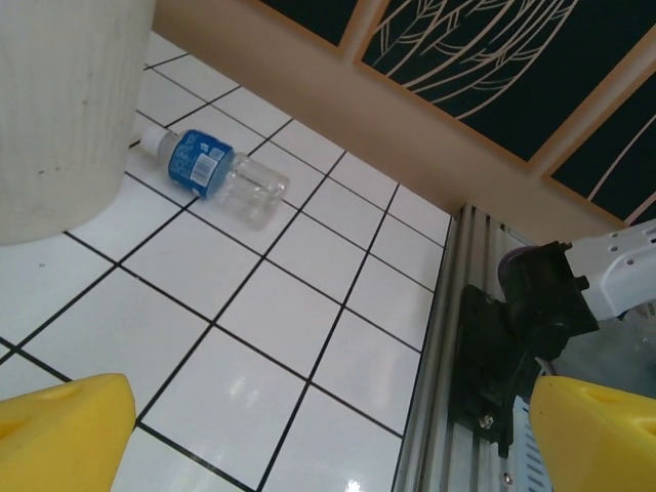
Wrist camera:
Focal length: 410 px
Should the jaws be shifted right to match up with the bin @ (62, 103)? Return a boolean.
False
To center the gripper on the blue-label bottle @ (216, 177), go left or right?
That's left.
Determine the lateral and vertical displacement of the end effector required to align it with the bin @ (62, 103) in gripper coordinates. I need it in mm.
In the gripper's frame, pointing the fingers straight at the bin @ (62, 103) calls for a shift of 174 mm to the left and 41 mm up.
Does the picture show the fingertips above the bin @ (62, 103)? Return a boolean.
False.
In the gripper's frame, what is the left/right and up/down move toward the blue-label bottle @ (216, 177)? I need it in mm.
Move 118 mm to the left and 50 mm down.
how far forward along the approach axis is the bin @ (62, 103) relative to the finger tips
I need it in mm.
About 205 mm along the axis.
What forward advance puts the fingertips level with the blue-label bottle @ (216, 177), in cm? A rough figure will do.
Looks like 34 cm.
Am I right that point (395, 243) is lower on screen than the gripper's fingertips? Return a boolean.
False.
